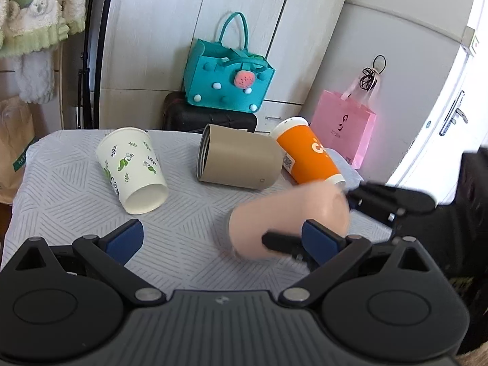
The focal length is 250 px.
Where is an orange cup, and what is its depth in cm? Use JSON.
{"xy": [310, 156], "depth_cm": 36.2}
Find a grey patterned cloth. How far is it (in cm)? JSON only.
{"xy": [82, 190], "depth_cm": 26.0}
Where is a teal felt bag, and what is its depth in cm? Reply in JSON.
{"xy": [228, 78], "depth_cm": 81.1}
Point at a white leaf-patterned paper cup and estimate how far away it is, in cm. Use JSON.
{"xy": [133, 169], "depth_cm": 24.1}
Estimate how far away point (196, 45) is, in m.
0.845
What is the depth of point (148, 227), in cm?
25.4
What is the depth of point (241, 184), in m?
0.329
